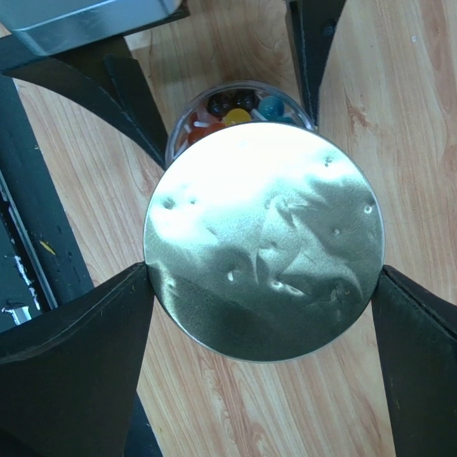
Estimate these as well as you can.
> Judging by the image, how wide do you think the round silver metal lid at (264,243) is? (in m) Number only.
0.078
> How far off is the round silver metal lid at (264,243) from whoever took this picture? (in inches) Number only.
5.2
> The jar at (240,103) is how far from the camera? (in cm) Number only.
20.2
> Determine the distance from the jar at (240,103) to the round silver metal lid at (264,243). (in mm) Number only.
96
